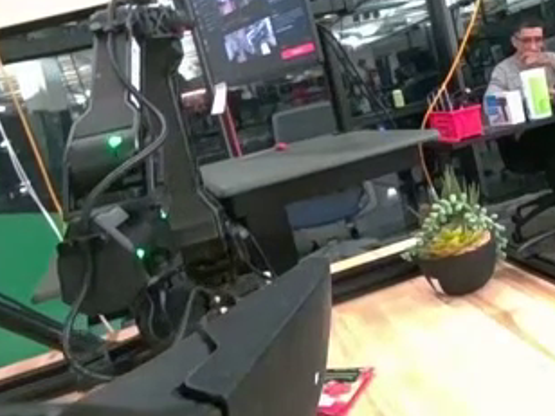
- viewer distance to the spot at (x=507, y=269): 71.1 centimetres
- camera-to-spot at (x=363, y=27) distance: 387.2 centimetres
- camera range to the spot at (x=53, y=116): 391.3 centimetres
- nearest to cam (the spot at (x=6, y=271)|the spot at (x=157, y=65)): The spot at (x=157, y=65)
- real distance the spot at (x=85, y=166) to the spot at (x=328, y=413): 29.8 centimetres
